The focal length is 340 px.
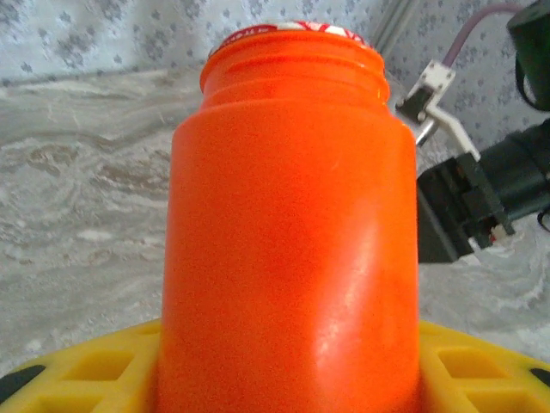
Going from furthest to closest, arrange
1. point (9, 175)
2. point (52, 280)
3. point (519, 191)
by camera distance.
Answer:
point (9, 175), point (52, 280), point (519, 191)

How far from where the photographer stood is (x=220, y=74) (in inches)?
2.60

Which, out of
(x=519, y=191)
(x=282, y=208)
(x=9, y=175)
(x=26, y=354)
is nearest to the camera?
(x=282, y=208)

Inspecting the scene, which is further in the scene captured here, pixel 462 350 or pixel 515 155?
pixel 515 155

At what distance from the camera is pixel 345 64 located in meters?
0.06

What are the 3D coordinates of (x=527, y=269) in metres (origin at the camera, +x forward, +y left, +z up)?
(0.523, -0.389, -0.098)

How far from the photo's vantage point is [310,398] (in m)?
0.05

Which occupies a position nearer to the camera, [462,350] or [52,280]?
[462,350]

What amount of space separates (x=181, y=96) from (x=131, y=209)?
21.7 cm

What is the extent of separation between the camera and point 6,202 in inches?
13.79

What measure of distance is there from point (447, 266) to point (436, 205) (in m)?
0.29

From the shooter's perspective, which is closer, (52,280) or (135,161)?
(52,280)

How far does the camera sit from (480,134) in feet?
2.34

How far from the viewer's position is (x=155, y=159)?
43.7 centimetres

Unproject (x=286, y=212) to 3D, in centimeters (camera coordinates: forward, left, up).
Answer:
(5.4, -0.1, -0.1)

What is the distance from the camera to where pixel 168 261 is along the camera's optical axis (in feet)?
0.21

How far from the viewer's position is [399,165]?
63mm

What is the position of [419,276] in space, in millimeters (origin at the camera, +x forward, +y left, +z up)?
(454, -190, -94)

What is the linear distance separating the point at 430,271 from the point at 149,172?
15.65 inches

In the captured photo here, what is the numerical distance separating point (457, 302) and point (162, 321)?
0.47 m

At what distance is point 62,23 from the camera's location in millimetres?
425

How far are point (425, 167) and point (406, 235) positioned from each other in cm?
58.8

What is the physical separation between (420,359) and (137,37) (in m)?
0.56
